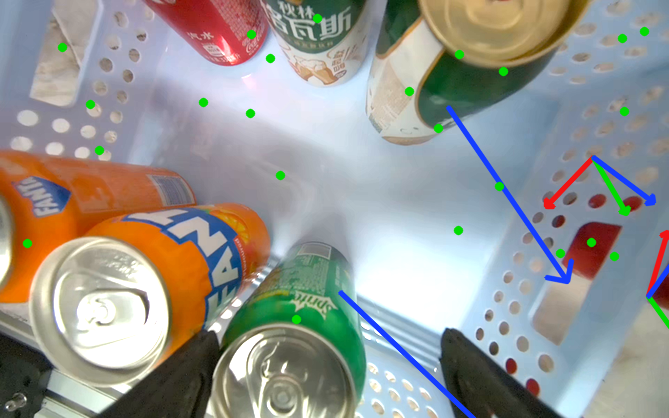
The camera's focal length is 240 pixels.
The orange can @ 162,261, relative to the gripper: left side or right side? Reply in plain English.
In this image, the orange can @ 162,261 sits on the gripper's left.

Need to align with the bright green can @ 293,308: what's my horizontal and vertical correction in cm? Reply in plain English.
To center the bright green can @ 293,308 on the tool axis, the gripper moves 1.4cm left and 1.9cm up.

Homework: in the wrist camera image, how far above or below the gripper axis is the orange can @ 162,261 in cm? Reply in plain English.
In the wrist camera image, the vertical offset of the orange can @ 162,261 from the gripper's pointing line is 3.1cm up.

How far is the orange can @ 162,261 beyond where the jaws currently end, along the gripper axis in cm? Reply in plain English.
Along where the gripper points, the separation between its tips and the orange can @ 162,261 is 0.8cm.

